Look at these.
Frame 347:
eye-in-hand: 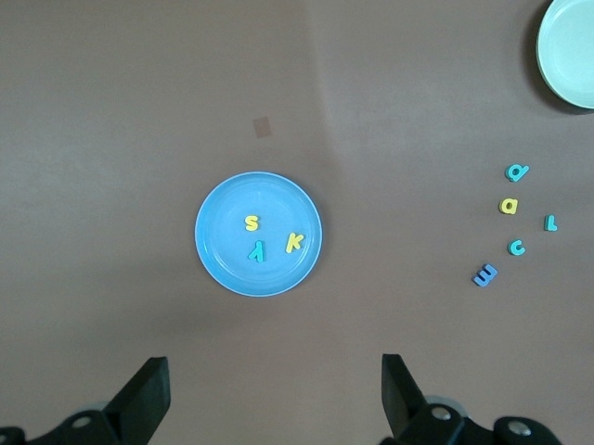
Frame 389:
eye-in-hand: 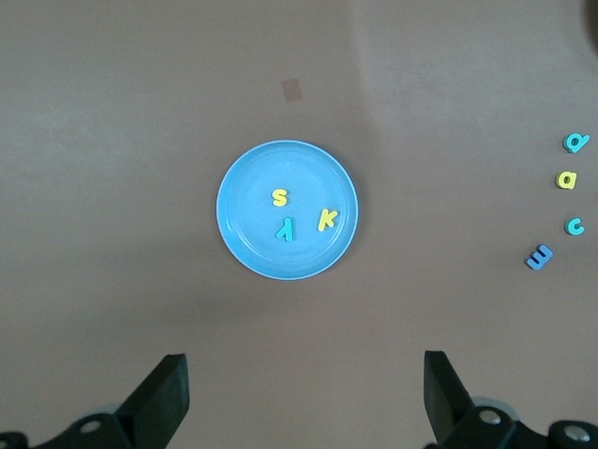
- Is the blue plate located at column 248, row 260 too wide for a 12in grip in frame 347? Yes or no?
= No.
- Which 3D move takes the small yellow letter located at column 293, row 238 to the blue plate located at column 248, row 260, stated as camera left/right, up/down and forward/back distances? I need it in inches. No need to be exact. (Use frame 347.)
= 3 left, 1 down and 0 forward
